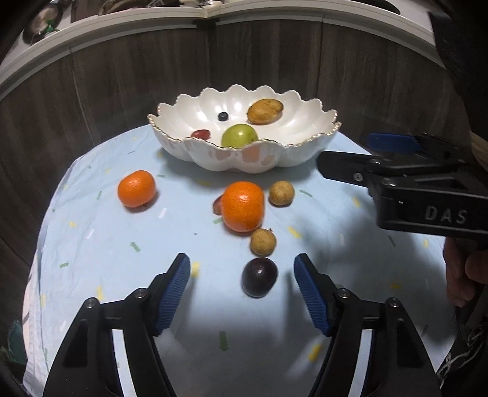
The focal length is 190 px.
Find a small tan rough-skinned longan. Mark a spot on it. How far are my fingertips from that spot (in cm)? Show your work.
Where the fingertips would meet: at (241, 255), depth: about 13.1 cm
Small tan rough-skinned longan: at (263, 240), depth: about 14.7 cm
Forward = object depth - fingertip depth = 14.7 - 13.1 = 1.6 cm
Right of the fingertips: about 1.7 cm
Down from the fingertips: about -0.8 cm
Distance = sqrt(forward^2 + right^2 + down^2) = sqrt(1.6^2 + 1.7^2 + (-0.8)^2) = 2.5 cm
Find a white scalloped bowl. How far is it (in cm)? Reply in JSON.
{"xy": [304, 130], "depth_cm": 29.4}
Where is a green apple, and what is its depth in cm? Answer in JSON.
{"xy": [238, 135], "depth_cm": 21.2}
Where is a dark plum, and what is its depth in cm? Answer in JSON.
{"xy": [260, 273], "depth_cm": 12.3}
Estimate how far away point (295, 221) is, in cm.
18.1
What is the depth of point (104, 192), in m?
0.211
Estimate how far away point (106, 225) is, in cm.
17.4
